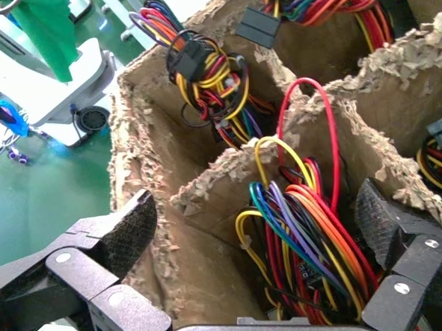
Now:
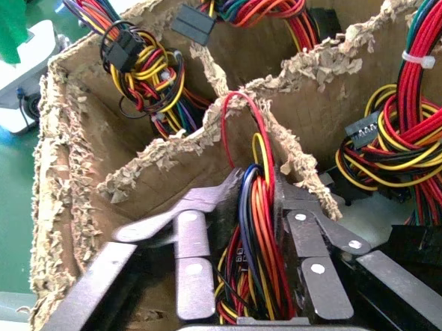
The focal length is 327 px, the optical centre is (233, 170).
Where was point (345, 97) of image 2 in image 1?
[428, 93]
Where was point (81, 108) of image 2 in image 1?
[147, 120]
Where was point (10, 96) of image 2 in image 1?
[64, 112]
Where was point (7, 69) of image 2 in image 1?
[61, 87]
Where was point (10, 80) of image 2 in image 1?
[64, 97]
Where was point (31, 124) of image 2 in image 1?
[83, 137]
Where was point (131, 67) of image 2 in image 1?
[199, 76]
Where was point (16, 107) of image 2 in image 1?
[69, 122]
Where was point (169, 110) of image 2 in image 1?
[233, 117]
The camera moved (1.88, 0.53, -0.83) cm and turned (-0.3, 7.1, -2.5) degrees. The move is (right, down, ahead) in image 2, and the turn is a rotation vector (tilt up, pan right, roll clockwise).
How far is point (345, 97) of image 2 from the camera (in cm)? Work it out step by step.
In image 1: (428, 93)
Lens distortion: small
With the camera's turn undone = (428, 93) rotated by (0.3, -7.1, 2.5) degrees = (380, 103)
Shift in x = 380 - 345 = 35 px
Pixels from centre = 380 - 233 = 147 px
Depth = (focal length · move right - pixels from centre · move ahead) / shift = (327 · 1.88 - 147 · (-0.83)) / 35 = (614.76 - (-122.01)) / 35 = 736.77 / 35 = 21.1 cm
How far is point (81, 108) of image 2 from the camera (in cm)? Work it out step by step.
In image 1: (147, 120)
Lens distortion: small
With the camera's turn undone = (147, 120) rotated by (0.3, -7.1, 2.5) degrees = (104, 111)
Shift in x = 104 - 81 = 23 px
Pixels from centre = 104 - 233 = -129 px
Depth = (focal length · move right - pixels from centre · move ahead) / shift = (327 · 1.88 - (-129) · (-0.83)) / 23 = (614.76 - 107.07) / 23 = 507.69 / 23 = 22.1 cm
